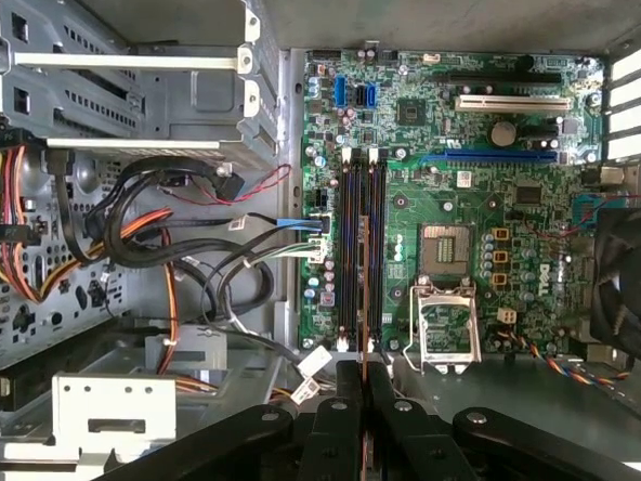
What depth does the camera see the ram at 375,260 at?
Close to 34.2 cm.

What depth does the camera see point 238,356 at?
Close to 34.2 cm.

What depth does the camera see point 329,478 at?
Close to 7.7 cm.

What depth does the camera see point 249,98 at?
Close to 20.3 cm.

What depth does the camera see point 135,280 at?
Close to 36.2 cm.

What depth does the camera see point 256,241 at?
Close to 30.9 cm.

